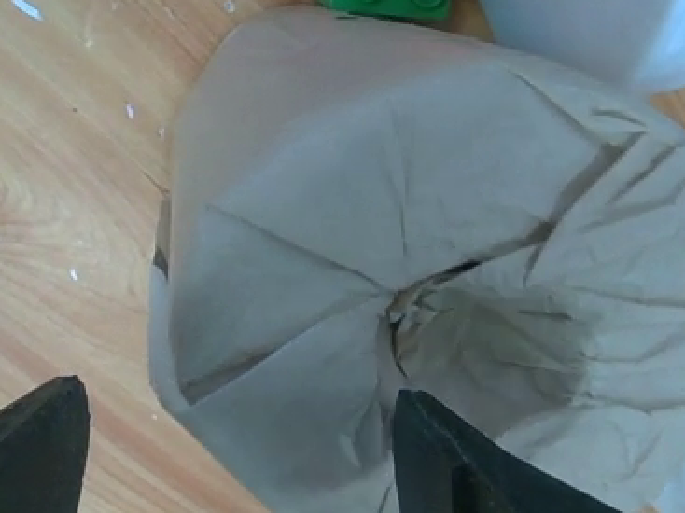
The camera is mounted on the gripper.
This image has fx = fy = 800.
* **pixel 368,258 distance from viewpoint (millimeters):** 137
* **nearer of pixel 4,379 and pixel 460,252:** pixel 460,252
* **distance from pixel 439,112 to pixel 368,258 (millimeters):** 26
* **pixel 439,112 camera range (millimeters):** 133
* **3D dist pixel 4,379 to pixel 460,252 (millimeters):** 176
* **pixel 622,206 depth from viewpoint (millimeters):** 143
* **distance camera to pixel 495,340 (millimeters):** 154
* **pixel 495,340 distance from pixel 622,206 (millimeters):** 33
